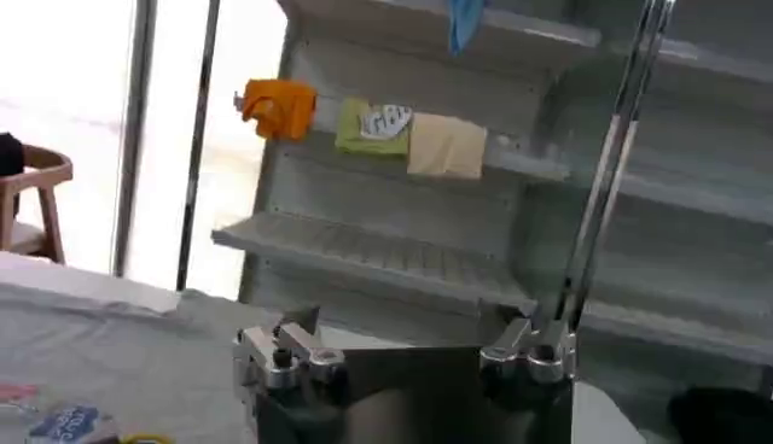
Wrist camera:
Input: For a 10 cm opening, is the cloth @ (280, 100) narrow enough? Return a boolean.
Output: false
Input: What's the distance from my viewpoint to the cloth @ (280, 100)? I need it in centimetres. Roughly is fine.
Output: 101 cm
